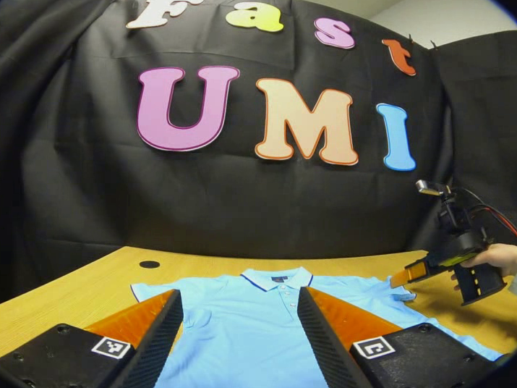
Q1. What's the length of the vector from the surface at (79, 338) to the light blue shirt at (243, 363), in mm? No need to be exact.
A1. 227

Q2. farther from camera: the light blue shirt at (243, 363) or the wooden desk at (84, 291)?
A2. wooden desk

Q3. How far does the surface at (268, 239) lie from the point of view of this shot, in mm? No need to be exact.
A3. 651

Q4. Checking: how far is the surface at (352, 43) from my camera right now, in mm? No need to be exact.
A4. 692

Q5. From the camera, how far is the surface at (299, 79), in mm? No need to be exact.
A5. 656

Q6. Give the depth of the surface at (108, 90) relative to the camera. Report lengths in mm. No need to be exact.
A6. 557

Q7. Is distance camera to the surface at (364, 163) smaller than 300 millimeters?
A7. no

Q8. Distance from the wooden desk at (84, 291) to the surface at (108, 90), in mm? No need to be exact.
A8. 662

